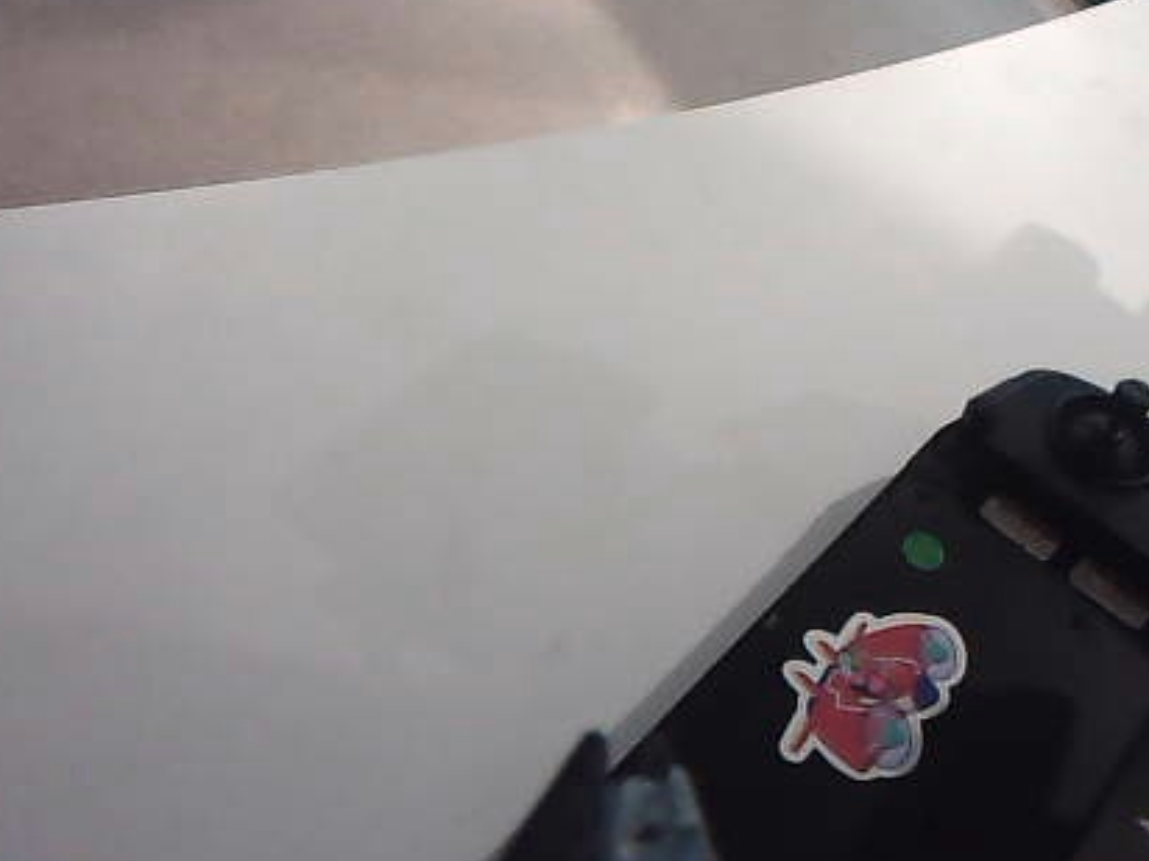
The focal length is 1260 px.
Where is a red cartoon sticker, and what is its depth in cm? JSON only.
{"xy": [888, 675], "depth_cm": 27.9}
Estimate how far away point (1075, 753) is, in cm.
27.8
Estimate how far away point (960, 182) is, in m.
0.442
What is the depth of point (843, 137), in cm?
44.7
